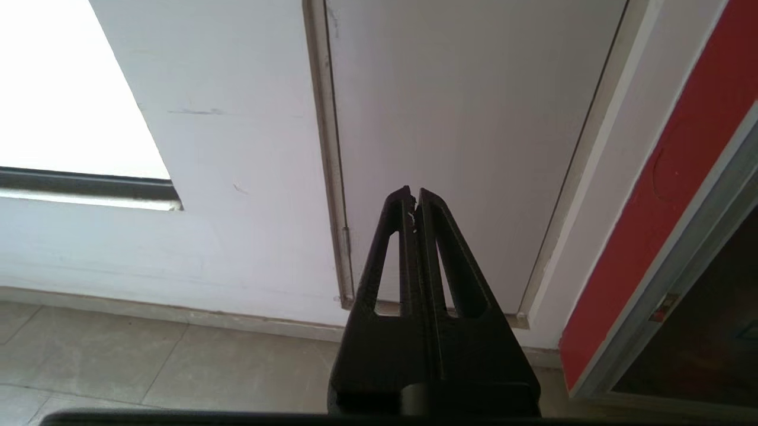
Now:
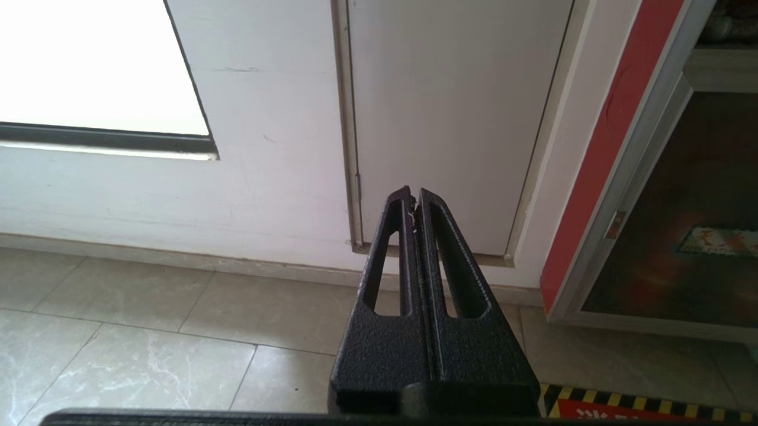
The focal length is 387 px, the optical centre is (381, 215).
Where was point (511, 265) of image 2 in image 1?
[525, 325]
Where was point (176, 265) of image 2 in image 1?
[143, 317]
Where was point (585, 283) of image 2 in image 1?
[620, 364]
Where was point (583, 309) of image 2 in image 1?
[614, 389]
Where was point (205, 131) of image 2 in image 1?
[166, 176]
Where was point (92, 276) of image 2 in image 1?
[47, 330]
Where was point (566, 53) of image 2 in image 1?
[602, 95]
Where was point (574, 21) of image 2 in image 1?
[615, 57]
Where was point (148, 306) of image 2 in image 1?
[109, 369]
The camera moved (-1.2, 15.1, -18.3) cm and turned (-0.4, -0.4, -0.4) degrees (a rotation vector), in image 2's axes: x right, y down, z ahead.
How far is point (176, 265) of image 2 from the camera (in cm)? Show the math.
In image 1: (143, 317)
Lens distortion: small
Without the rotation = (143, 317) rotated by (0.4, 0.4, 0.4) degrees = (146, 312)
Disparity in y = 312 − 265 = 47 px
Pixels from centre = 312 − 215 = 97 px
Depth = (focal length × move down − pixels from centre × move ahead) / disparity = (387 × 15.1 − 97 × (-18.3)) / 47 = (5843.7 − (-1775.1)) / 47 = 7618.8 / 47 = 162.1 cm
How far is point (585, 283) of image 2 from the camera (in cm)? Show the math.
In image 1: (620, 364)
Lens distortion: small
Without the rotation = (620, 364) rotated by (0.4, 0.4, 0.4) degrees = (622, 363)
Disparity in y = 363 − 283 = 80 px
Pixels from centre = 363 − 215 = 148 px
Depth = (focal length × move down − pixels from centre × move ahead) / disparity = (387 × 15.1 − 148 × (-18.3)) / 80 = (5843.7 − (-2708.4)) / 80 = 8552.1 / 80 = 106.9 cm
